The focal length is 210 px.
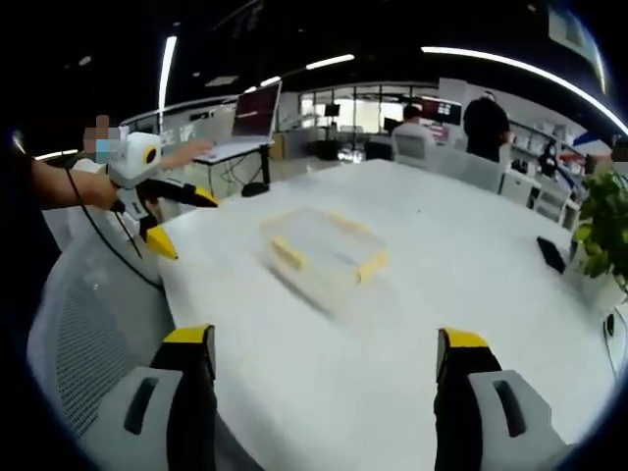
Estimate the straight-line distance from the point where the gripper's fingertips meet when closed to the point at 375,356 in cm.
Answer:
11.3

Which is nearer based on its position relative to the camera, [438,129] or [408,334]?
[408,334]

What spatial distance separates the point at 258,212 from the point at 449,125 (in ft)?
11.097

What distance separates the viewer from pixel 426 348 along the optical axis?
197mm

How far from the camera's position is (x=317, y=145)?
4974 mm

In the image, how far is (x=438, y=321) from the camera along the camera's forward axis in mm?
228

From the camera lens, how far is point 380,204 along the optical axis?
549 millimetres

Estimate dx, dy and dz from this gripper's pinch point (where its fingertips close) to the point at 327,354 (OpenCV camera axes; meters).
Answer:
(-0.006, 0.072, 0.076)

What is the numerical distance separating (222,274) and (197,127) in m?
6.124

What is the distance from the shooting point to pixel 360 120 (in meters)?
4.911

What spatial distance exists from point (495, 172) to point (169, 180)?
4.093ft

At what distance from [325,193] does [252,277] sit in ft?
1.255

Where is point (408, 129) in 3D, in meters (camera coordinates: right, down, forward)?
(0.926, -1.183, 1.872)

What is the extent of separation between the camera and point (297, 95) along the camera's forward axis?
4914 mm

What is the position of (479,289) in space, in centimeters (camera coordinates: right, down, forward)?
(25.9, 8.4, 26.4)

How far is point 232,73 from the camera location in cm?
366.8

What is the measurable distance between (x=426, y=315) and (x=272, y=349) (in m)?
0.199

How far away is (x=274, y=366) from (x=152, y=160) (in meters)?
0.307

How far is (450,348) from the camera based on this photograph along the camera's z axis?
0.245ft

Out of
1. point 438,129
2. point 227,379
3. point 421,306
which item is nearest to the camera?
point 227,379

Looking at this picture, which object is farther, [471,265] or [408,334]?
[471,265]

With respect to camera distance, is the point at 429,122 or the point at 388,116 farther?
the point at 388,116

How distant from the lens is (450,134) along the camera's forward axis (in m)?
2.534

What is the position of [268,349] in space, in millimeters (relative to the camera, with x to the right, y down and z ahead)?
(-62, 126, 208)

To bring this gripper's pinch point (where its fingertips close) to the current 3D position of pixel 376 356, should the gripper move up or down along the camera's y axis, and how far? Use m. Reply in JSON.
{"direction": "down", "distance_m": 0.074}

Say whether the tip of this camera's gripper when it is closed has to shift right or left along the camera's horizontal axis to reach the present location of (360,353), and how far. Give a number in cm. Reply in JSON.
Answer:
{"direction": "right", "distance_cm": 3.1}

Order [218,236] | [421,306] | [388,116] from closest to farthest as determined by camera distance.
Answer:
[421,306] → [218,236] → [388,116]
